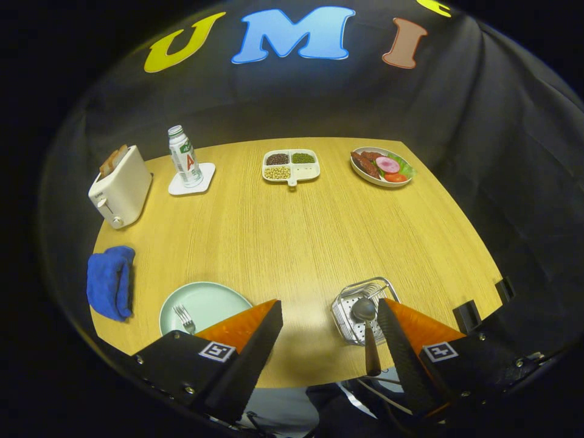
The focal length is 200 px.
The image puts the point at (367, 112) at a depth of 58.9 centimeters.
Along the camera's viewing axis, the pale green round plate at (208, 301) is 29.1 centimeters out.
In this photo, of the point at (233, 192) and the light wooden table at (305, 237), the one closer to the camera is the light wooden table at (305, 237).
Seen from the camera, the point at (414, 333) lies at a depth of 7.4 centimeters.
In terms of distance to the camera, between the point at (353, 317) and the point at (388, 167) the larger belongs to the point at (388, 167).
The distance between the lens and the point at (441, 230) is 40.5 centimeters.
